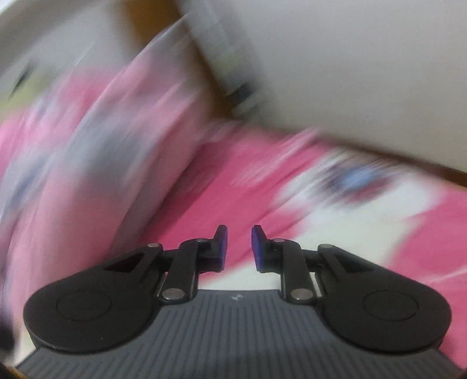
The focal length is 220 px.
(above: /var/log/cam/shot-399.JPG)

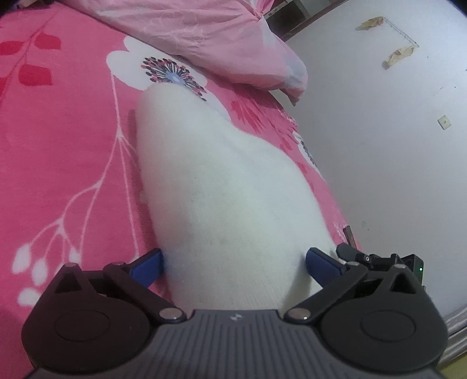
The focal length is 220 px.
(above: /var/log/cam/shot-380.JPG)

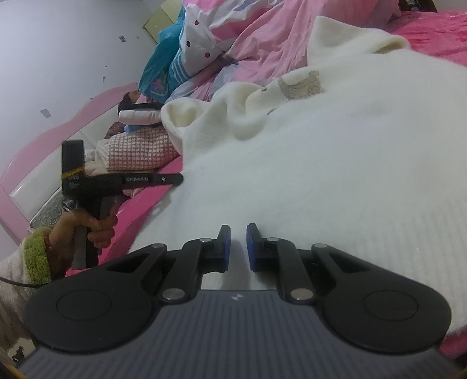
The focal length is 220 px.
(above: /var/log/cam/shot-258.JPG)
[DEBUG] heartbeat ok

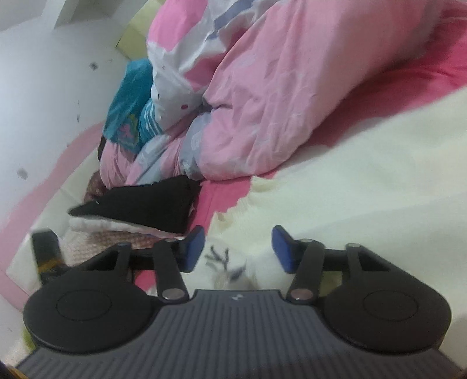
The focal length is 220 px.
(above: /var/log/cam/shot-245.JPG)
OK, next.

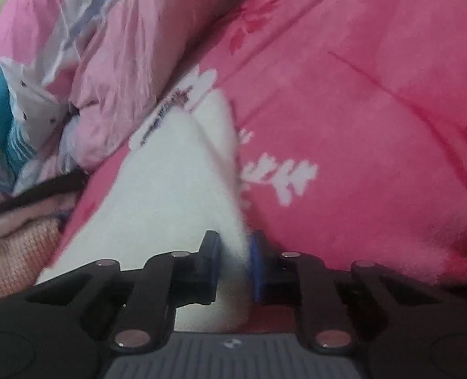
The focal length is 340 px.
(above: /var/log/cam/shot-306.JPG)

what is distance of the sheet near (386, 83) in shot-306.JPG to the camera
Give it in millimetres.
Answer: Looks like 168 mm.
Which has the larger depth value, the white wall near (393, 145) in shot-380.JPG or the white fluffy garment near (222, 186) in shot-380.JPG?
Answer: The white wall is further away.
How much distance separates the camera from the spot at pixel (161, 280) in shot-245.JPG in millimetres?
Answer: Around 65 mm.
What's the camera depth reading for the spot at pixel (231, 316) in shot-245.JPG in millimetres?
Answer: That's 50 mm.
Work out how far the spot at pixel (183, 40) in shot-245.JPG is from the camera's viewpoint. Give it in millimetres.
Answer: 397 mm or so.
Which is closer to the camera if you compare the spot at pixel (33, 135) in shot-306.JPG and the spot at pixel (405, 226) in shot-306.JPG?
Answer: Pretty sure it's the spot at pixel (405, 226) in shot-306.JPG.
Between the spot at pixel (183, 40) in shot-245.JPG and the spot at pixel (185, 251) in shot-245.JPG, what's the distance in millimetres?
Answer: Just about 482 mm.
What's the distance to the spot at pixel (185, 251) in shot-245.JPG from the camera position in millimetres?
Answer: 94 mm.
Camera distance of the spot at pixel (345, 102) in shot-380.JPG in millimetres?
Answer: Somewhere near 1347 mm.
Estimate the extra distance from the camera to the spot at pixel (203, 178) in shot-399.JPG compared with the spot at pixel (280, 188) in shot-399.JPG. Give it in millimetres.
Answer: It's 160 mm deeper.
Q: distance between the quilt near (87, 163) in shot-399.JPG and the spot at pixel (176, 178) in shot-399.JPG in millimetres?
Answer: Around 228 mm, point to point.
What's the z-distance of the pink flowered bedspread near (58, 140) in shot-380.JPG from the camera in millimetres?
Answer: The pink flowered bedspread near (58, 140) in shot-380.JPG sits about 127 mm away.
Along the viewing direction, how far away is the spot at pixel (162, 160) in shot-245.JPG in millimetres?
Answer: The spot at pixel (162, 160) in shot-245.JPG sits about 598 mm away.
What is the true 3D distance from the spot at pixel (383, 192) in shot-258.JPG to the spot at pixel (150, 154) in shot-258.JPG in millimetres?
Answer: Roughly 584 mm.
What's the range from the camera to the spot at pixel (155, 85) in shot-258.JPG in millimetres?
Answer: The spot at pixel (155, 85) in shot-258.JPG sits about 877 mm away.
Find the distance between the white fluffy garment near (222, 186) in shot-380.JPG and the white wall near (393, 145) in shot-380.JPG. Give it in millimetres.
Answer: 1492 mm
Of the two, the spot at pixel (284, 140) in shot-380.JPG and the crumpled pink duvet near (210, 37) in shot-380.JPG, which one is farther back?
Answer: It's the spot at pixel (284, 140) in shot-380.JPG.
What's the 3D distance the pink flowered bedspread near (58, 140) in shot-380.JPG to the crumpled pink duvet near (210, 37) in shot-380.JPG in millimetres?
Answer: Best guess: 397 mm.
